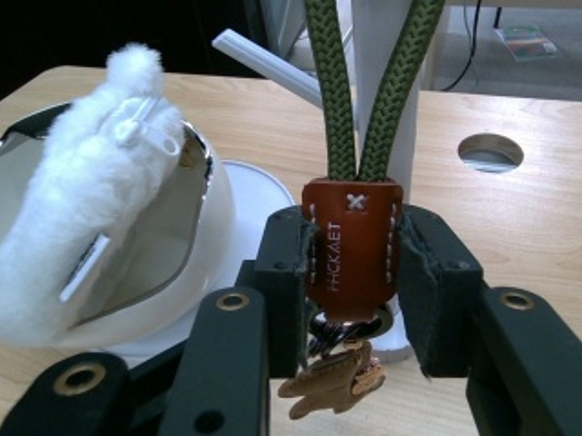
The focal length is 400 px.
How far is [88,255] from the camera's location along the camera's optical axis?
0.136m

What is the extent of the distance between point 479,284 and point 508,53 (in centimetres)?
190.3

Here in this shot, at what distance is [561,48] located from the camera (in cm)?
156.7

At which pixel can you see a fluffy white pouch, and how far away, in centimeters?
(71, 208), 13.2 centimeters

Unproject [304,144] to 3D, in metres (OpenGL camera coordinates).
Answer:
(0.013, 0.065, -0.351)

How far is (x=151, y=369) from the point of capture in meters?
0.068

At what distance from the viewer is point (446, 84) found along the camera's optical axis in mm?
1484

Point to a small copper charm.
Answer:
(335, 382)

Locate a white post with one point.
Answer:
(368,44)

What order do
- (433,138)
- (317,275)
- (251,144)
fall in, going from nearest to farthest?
(317,275) → (433,138) → (251,144)

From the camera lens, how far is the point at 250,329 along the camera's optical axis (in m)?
0.063

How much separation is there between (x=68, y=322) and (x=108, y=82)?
0.095m

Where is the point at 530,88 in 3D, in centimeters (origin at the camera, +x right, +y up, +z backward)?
(90.4, 49.2, -142.1)

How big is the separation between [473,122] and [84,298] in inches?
12.61

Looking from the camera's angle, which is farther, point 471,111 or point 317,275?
point 471,111

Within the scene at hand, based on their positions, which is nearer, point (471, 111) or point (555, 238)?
point (555, 238)

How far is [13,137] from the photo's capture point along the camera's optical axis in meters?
0.209

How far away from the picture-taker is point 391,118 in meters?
0.088

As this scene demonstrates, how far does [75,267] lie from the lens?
0.136m

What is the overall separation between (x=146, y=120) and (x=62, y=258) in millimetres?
61
